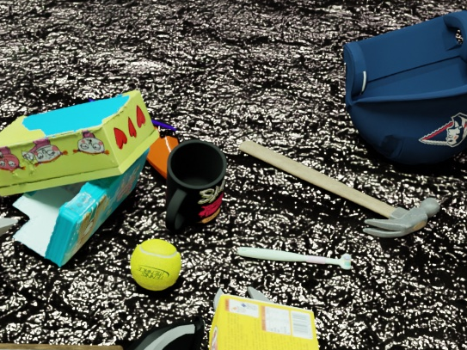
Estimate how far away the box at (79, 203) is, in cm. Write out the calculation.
Endpoints: (145, 152), (45, 258)
Real size ≈ 20.5 cm
Size in the image = √((145 − 45)² + (258 − 152)²) = 146 px
Focal length ≈ 790 px
Depth = focal length × real size ÷ size in the image = 790 × 20.5 ÷ 146 = 110.9 cm
